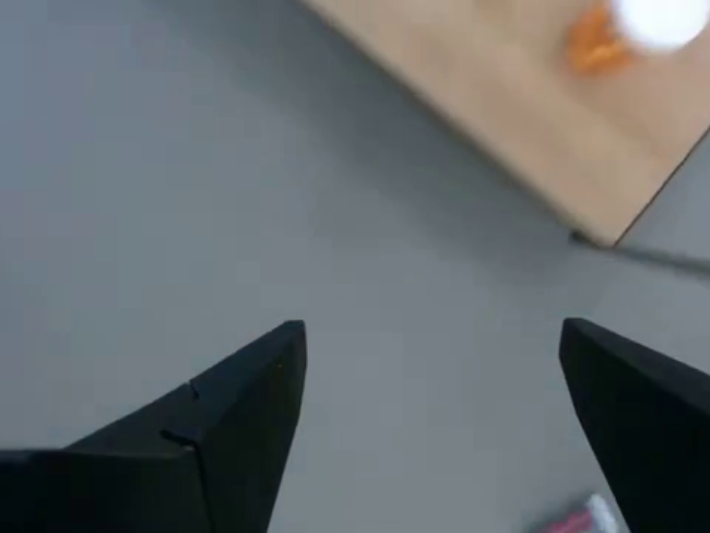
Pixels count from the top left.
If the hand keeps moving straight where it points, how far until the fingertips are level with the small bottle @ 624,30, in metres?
approx. 0.138 m
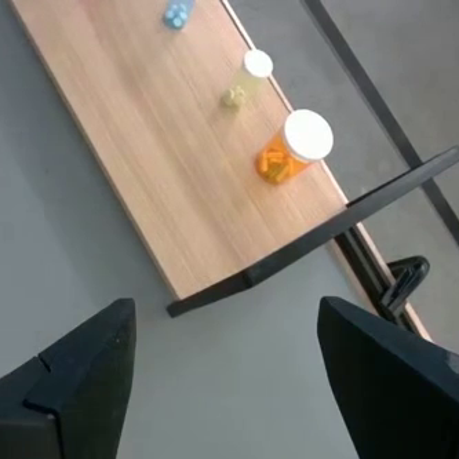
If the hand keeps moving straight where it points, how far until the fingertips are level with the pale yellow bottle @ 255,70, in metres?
approx. 0.306 m
